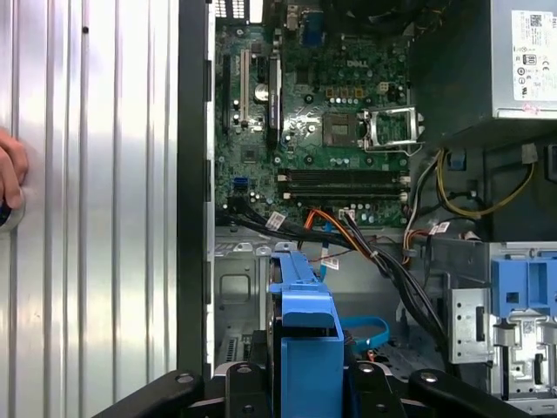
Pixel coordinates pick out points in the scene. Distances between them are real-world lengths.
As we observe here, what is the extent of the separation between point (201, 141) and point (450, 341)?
25.5cm

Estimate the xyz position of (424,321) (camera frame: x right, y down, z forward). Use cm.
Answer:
(13.5, 9.9, 31.5)

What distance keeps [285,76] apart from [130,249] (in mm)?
283

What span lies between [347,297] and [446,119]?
0.24 meters

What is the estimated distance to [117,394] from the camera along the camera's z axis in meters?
0.41

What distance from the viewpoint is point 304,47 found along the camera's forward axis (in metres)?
0.42

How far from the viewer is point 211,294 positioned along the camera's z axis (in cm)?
25.9

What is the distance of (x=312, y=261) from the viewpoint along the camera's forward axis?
0.37 m

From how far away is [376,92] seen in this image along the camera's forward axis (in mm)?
427

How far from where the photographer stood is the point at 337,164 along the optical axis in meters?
0.42

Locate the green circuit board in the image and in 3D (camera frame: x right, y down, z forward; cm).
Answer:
[331, 114], at (6.6, -12.1, 42.0)

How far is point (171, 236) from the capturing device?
1.373 feet

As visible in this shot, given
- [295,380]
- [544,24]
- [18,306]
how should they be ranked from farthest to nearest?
[18,306], [544,24], [295,380]

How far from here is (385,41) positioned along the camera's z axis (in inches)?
16.71

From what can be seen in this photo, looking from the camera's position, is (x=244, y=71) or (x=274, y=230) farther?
(x=244, y=71)

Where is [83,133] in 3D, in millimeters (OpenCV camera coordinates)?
(-237, -98, 417)

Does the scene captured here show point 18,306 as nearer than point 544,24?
No

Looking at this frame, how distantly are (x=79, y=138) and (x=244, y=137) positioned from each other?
0.664ft
